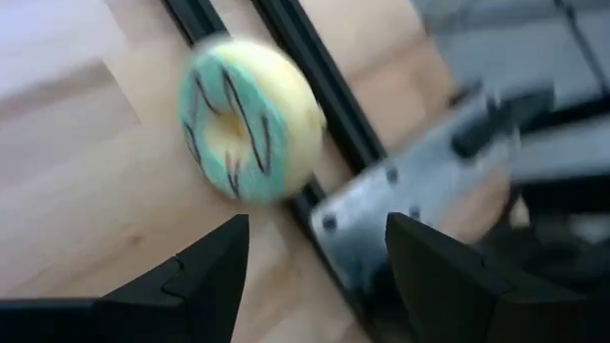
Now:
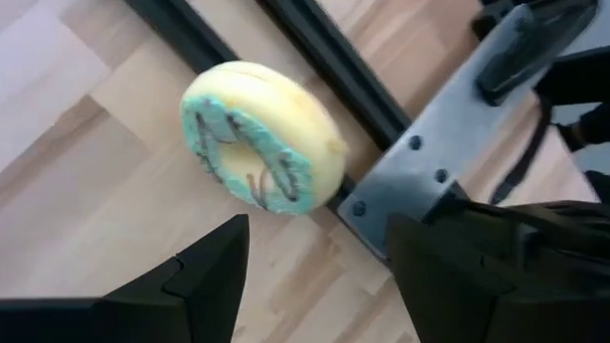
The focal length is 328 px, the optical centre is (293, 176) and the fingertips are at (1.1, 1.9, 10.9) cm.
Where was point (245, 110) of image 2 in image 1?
[240, 64]
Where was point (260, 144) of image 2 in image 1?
[246, 100]
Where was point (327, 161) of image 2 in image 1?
[305, 130]
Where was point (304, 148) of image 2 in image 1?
[285, 108]
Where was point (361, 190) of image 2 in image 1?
[333, 205]
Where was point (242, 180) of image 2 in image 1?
[219, 159]
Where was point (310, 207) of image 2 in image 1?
[280, 189]
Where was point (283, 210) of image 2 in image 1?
[253, 193]
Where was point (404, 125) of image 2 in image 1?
[380, 154]
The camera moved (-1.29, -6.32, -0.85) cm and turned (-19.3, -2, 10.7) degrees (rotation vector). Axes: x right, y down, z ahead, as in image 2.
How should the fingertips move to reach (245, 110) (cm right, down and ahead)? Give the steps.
Same point in image 1: (240, 64)
Lens distortion: small
Without the rotation = (240, 64) rotated by (19.3, 2, -10.7) degrees = (207, -65)
Parallax in y = -65 - 110 = -175 px
Pixels from centre = -65 - 176 = -241 px
Depth = (focal length * move down - pixels from centre * move ahead) / parallax = (328 * (-6.32) - (-241) * (-0.85)) / (-175) = (-2072.96 - 204.85) / (-175) = -2277.81 / (-175) = 13.0 cm
Right of the camera = (x - centre x) * depth / focal length = (245 - 293) * 13.0 / 328 = -1.9 cm
Down from the camera = (y - centre y) * depth / focal length = (110 - 176) * 13.0 / 328 = -2.6 cm
From the fingertips = (right, down, depth) - fingertips = (-1.9, -2.6, 13.0) - (1.1, 1.9, 10.9) = (-3.0, -4.5, 2.1) cm
Would closing now pinch that exact spot? no
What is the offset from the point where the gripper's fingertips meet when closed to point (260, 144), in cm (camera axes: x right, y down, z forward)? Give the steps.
Same point in image 1: (246, 100)
Lens distortion: small
Without the rotation = (246, 100) rotated by (19.3, 2, -10.7) degrees = (225, -19)
Parallax in y = -19 - 144 = -163 px
Pixels from centre = -19 - 176 = -195 px
Depth = (focal length * move down - pixels from centre * move ahead) / parallax = (328 * (-6.32) - (-195) * (-0.85)) / (-163) = (-2072.96 - 165.75) / (-163) = -2238.71 / (-163) = 13.7 cm
Right of the camera = (x - centre x) * depth / focal length = (260 - 293) * 13.7 / 328 = -1.4 cm
Down from the camera = (y - centre y) * depth / focal length = (144 - 176) * 13.7 / 328 = -1.3 cm
From the fingertips = (right, down, depth) - fingertips = (-1.4, -1.3, 13.7) - (1.1, 1.9, 10.9) = (-2.5, -3.2, 2.8) cm
Would closing now pinch that exact spot? no
